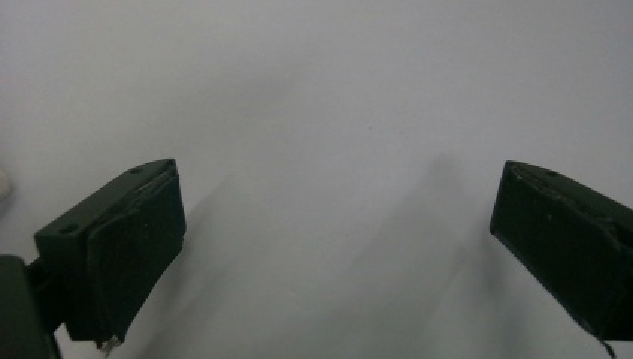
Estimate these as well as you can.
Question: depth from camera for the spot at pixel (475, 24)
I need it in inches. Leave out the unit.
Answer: 6.1

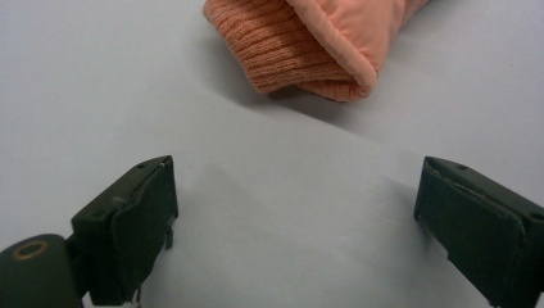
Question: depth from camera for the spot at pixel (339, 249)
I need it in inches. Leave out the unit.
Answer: 3.9

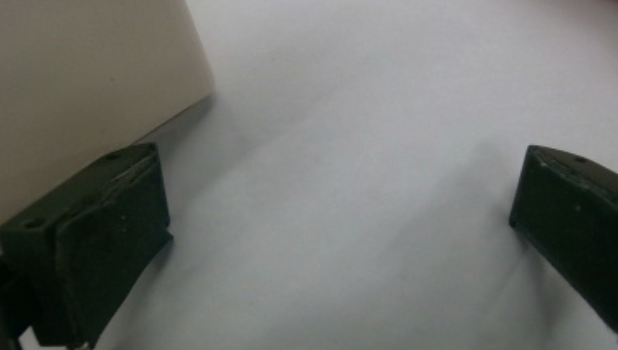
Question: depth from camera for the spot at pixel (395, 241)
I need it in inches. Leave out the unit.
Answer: 3.7

